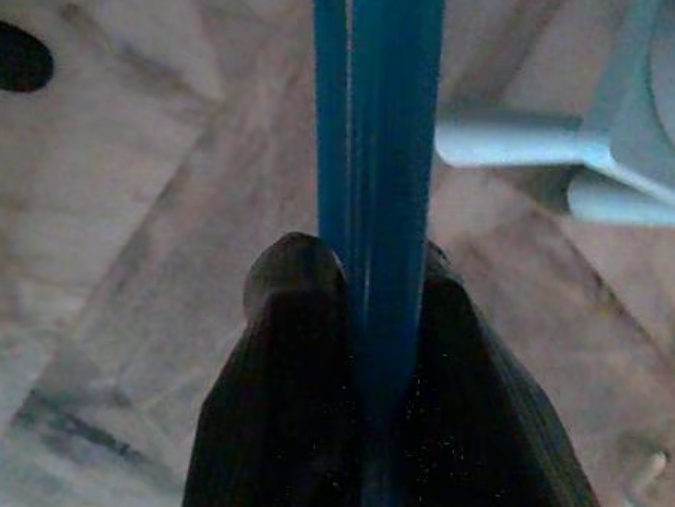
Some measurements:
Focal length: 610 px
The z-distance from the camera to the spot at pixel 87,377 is 0.729 m.
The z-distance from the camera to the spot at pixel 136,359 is 0.743 m.
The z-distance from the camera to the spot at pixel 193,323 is 0.755 m.
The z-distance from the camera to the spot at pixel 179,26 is 0.660 m.
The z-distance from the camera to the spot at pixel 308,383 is 0.063 m.
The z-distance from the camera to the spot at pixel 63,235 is 0.676 m.
